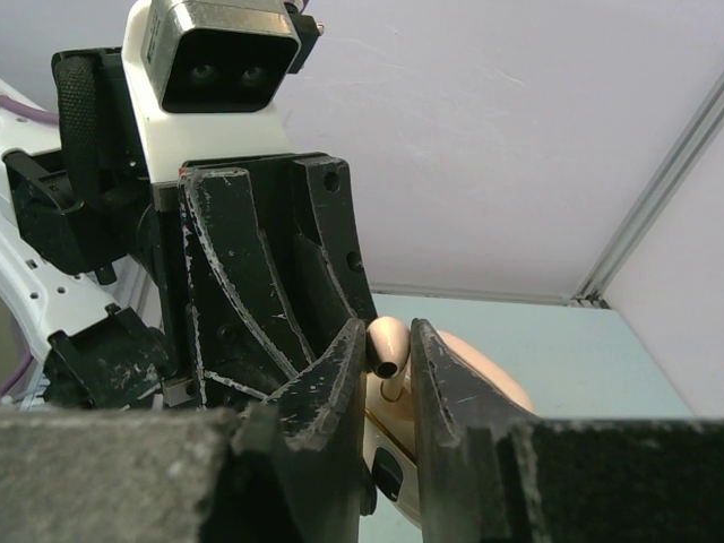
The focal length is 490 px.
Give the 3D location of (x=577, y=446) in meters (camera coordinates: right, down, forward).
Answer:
(0.015, 0.012, 0.032)

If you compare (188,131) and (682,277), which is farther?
(682,277)

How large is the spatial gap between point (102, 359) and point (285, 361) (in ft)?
0.964

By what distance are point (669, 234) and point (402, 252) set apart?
44.8cm

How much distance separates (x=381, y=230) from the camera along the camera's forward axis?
778 millimetres

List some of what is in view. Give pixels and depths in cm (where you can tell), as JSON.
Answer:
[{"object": "beige earbud", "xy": [387, 344], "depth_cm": 13.7}, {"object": "case", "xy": [497, 375]}]

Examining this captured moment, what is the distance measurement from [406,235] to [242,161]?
2.035ft

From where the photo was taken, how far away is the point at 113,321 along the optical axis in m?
0.412

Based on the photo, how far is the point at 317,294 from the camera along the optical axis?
0.193 metres

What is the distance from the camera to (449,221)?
30.90 inches

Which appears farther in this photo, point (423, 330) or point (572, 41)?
point (572, 41)

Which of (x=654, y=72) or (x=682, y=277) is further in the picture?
(x=682, y=277)

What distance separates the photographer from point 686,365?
0.733m

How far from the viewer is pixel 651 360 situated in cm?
78.5

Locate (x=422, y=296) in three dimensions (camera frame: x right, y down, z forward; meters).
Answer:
(0.097, 0.041, 0.776)

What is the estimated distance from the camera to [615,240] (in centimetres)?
86.3

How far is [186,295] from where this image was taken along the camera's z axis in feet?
0.618

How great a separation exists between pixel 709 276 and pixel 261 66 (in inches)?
30.71
